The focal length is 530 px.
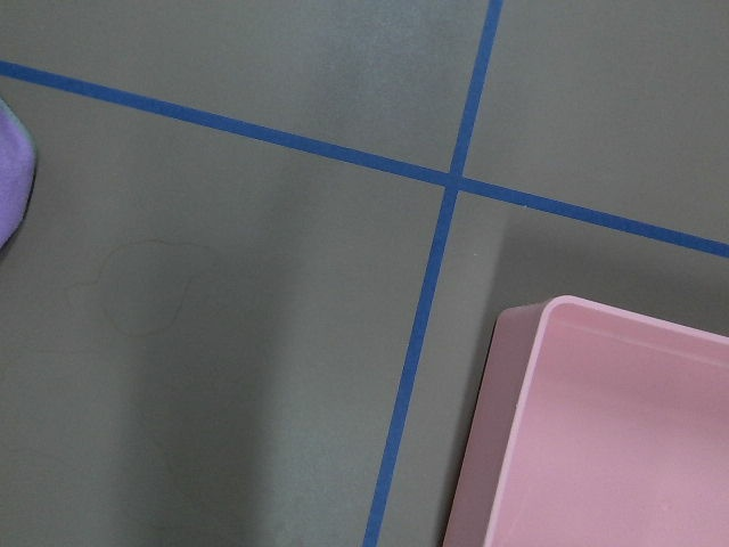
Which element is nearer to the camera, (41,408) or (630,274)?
(41,408)

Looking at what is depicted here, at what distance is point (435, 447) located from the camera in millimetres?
382

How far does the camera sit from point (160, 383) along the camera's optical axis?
0.371 metres

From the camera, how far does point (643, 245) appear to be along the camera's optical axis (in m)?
0.398

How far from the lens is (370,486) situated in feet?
1.242

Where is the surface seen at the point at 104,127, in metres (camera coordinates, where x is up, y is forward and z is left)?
(0.103, 0.373, 0.185)

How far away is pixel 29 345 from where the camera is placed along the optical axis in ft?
1.198

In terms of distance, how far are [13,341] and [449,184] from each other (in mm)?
327

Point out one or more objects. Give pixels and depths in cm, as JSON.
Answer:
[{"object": "pink bin", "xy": [491, 456], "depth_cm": 31.2}]

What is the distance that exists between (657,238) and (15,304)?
1.537ft

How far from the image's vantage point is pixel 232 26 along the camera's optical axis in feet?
1.251

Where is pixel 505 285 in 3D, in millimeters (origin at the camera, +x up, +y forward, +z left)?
(-10, 389, -103)

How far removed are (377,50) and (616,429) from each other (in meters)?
0.331

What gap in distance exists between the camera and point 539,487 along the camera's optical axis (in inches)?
15.14

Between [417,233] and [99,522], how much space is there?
302 millimetres

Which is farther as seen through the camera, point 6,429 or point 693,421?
point 693,421

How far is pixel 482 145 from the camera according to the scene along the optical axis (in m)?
0.391
